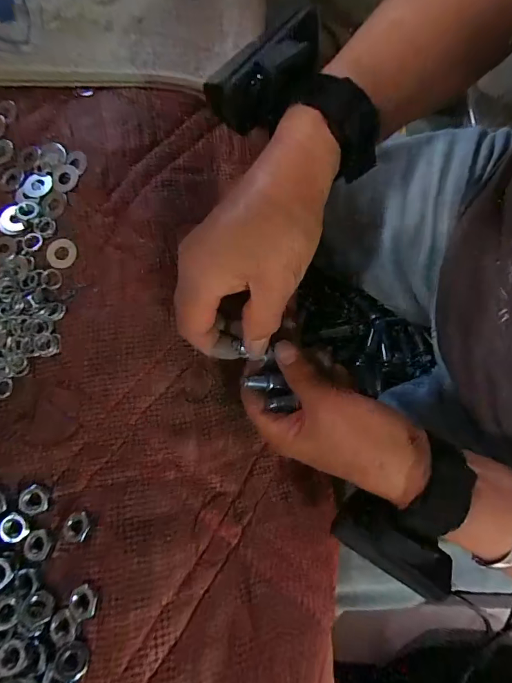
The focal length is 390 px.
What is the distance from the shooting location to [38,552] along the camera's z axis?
231 mm

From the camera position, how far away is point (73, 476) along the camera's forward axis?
9.59 inches

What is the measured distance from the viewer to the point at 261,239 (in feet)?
0.664

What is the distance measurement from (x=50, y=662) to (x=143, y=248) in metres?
0.246

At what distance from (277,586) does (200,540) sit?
0.055m

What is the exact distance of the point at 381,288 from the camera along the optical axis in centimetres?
39.5

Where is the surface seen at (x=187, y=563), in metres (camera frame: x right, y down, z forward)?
(-0.041, 0.132, 0.234)

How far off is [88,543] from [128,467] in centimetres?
4.6

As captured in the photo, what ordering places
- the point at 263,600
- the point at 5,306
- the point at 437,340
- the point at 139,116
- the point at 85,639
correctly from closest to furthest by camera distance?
the point at 85,639, the point at 263,600, the point at 5,306, the point at 139,116, the point at 437,340

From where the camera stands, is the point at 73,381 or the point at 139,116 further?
the point at 139,116

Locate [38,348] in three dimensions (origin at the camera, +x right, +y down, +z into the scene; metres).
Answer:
(-0.145, 0.005, 0.263)

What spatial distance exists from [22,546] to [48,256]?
189 millimetres

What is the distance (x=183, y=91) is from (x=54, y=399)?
251 millimetres

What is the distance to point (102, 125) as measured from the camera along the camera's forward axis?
0.305 m

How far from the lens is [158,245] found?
10.56 inches

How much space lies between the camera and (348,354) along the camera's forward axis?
0.418m

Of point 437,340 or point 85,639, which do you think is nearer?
point 85,639

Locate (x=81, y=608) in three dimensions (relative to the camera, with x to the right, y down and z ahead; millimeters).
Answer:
(-96, 147, 216)

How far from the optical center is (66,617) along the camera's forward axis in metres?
0.216

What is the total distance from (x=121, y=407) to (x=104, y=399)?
0.039ft

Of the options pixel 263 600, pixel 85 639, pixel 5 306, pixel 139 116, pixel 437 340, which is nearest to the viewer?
pixel 85 639

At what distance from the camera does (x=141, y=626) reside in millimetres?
217

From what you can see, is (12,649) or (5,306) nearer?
(12,649)
